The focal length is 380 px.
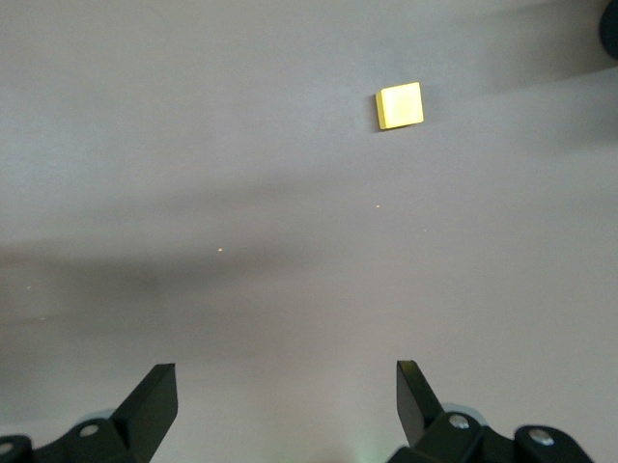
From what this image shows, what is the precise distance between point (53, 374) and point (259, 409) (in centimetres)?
35.2

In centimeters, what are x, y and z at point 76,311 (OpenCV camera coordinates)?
(-37.8, 12.6, 59.6)

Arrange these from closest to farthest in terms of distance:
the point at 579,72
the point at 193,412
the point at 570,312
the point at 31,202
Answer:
the point at 579,72, the point at 31,202, the point at 570,312, the point at 193,412

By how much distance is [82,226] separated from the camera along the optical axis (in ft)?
1.839

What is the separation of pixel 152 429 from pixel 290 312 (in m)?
0.476

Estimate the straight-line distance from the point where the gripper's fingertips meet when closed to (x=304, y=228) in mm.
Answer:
406

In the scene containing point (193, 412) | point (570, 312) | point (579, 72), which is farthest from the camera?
point (193, 412)

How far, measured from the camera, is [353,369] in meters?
0.626

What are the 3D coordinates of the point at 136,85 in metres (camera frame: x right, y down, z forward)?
(-0.241, -0.204, 0.511)

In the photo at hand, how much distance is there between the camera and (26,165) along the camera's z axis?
1.760 feet

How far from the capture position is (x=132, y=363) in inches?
24.43

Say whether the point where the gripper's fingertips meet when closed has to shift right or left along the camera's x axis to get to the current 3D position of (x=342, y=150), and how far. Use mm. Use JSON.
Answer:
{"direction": "right", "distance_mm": 55}

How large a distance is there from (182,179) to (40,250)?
25.4cm

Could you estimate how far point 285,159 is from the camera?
0.539 m

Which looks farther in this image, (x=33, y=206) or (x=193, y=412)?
(x=193, y=412)

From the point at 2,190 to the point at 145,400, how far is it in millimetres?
596

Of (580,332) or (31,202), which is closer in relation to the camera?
(31,202)

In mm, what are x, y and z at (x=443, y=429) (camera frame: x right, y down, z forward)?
(36, 54, 101)

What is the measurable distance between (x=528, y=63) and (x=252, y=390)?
65.3 centimetres

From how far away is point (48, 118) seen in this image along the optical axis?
0.521 metres

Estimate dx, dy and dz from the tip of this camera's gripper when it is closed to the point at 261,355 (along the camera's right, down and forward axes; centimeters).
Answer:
(-7.3, 14.3, 45.4)

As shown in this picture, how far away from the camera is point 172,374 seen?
0.157 meters

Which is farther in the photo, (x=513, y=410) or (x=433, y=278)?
(x=513, y=410)

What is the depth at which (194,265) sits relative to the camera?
0.578m

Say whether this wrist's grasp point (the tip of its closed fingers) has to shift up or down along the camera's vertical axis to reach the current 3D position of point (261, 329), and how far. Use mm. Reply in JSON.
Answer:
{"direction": "down", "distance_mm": 97}

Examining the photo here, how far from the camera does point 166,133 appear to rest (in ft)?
1.731

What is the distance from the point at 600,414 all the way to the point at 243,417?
62.5 cm
